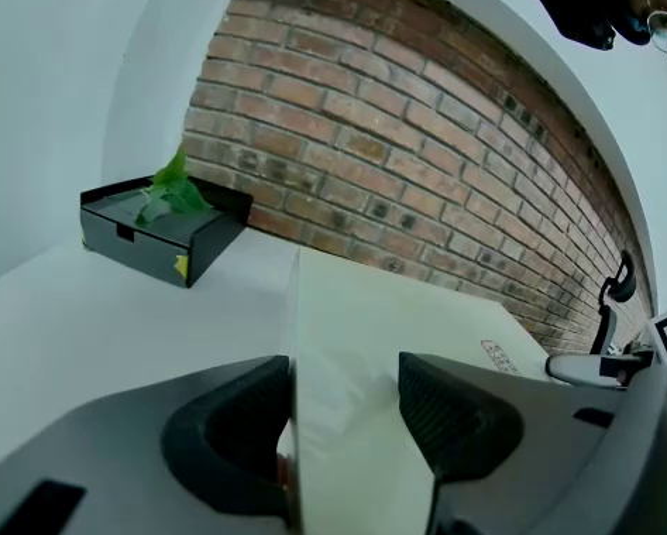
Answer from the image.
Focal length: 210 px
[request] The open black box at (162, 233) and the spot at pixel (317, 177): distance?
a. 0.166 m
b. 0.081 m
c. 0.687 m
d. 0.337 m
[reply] d.
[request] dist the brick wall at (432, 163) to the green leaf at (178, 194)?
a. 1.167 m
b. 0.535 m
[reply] b.
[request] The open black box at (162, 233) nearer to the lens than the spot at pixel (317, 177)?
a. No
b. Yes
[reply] b.
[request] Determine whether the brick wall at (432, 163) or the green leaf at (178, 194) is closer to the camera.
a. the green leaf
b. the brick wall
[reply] a.
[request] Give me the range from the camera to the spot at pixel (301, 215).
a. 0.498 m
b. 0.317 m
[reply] a.
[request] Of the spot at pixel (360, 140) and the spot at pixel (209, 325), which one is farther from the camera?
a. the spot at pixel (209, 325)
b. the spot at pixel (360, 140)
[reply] b.
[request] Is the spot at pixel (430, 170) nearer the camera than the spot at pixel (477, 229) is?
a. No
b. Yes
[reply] b.
